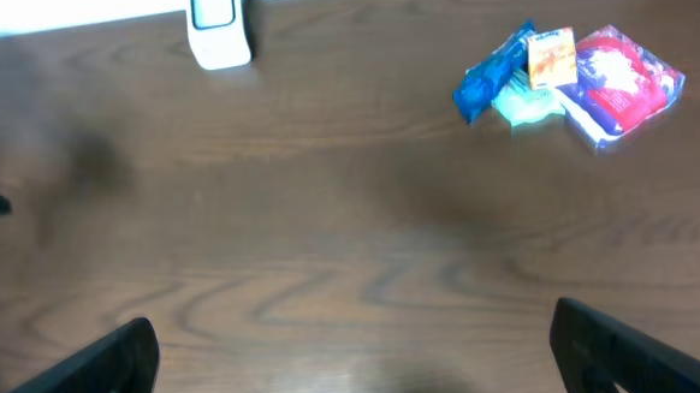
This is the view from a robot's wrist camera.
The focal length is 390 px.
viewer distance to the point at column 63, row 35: 29 inches
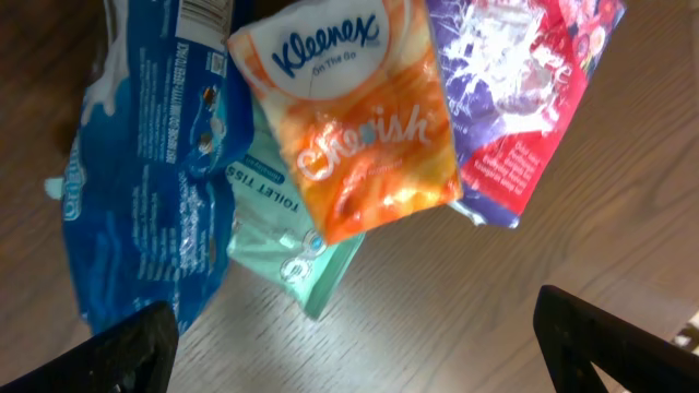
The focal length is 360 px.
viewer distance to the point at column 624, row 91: 11 inches
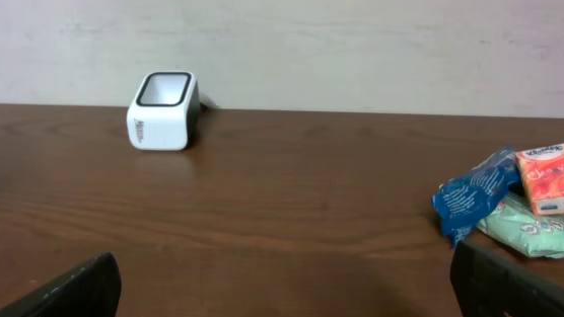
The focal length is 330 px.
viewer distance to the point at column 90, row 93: 24 inches
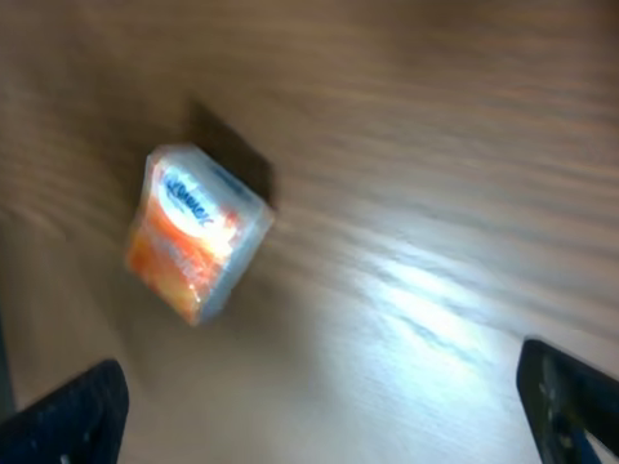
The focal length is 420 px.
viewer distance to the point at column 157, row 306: 11 inches
